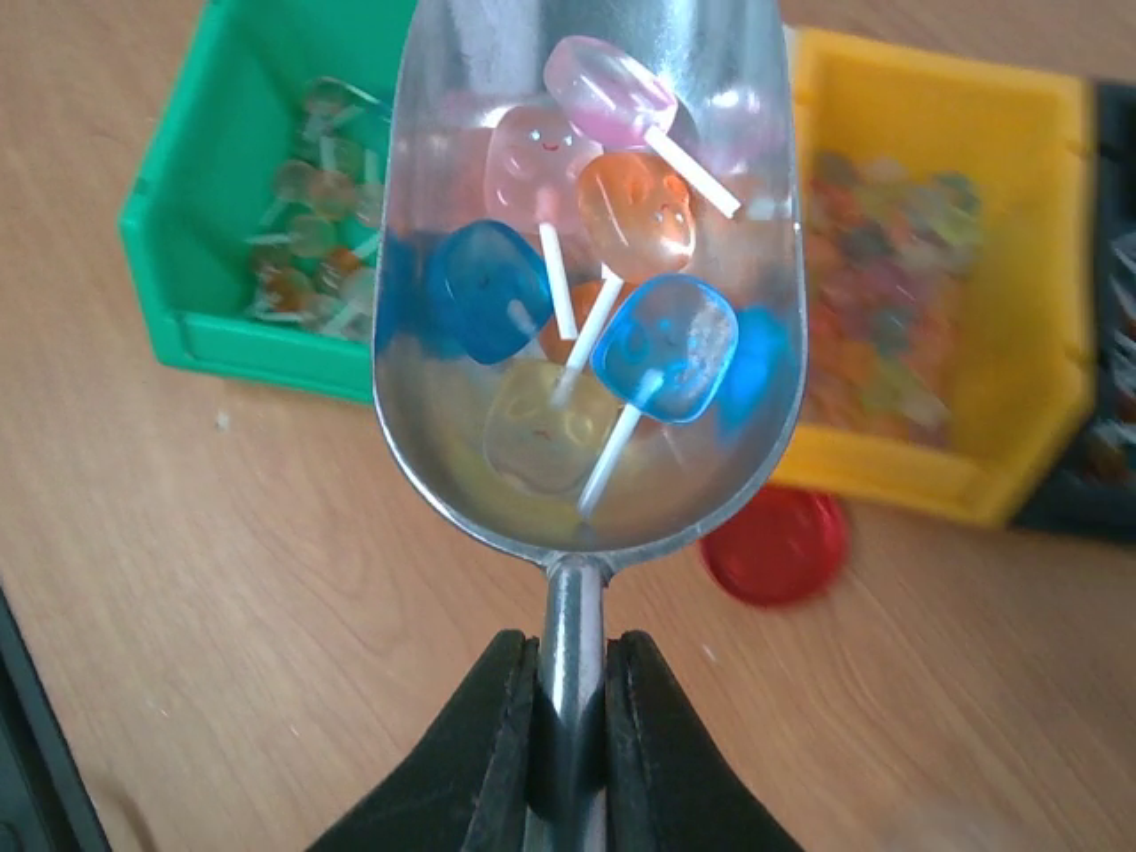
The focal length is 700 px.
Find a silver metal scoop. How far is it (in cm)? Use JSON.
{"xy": [474, 54], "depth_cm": 12.7}
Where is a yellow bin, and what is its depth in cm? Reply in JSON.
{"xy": [1003, 125], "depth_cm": 29.2}
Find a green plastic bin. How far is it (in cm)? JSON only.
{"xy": [199, 199], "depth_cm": 29.0}
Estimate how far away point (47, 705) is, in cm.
29.5
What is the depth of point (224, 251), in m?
0.313
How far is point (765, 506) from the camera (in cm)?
31.4
